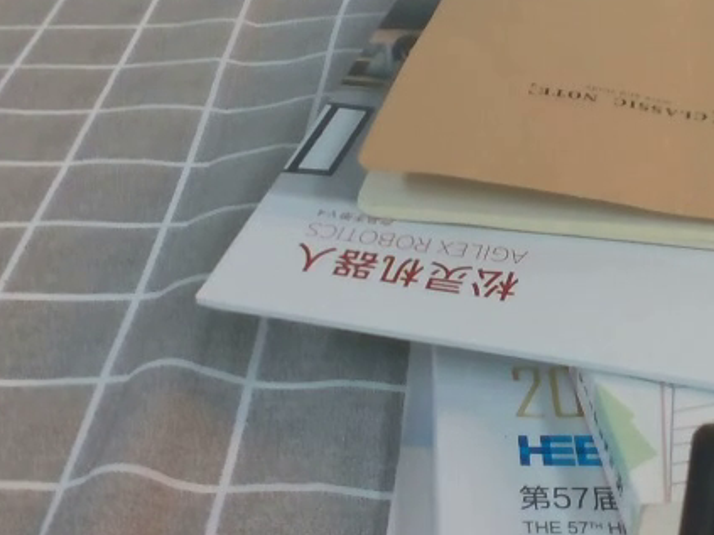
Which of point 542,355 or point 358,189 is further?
point 358,189

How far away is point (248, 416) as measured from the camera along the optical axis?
0.955ft

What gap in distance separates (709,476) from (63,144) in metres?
0.349

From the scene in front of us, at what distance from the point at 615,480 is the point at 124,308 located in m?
0.169

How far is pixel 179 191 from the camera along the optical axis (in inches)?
14.93

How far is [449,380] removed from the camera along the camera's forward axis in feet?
0.903

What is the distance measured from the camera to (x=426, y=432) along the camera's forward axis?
270 millimetres

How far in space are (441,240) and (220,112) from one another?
0.161 meters

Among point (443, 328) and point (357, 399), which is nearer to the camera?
point (443, 328)

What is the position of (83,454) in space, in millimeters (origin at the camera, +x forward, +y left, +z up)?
(286, 76, -52)

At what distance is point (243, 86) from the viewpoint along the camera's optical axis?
1.419ft

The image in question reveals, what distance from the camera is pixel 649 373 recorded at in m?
0.246

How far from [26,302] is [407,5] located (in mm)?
184

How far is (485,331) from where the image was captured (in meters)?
0.261

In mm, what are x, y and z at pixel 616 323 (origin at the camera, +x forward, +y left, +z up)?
(258, -66, -14)

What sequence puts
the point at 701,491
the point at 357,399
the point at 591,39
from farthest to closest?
the point at 591,39
the point at 357,399
the point at 701,491

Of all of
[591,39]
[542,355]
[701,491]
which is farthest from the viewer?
[591,39]

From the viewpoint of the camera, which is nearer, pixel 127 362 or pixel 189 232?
pixel 127 362

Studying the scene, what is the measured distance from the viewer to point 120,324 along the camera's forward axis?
12.83 inches

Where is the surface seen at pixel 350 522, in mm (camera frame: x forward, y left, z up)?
(260, 2, -65)

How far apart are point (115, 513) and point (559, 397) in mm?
120

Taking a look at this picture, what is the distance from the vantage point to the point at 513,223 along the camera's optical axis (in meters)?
0.288

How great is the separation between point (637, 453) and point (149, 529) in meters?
0.124
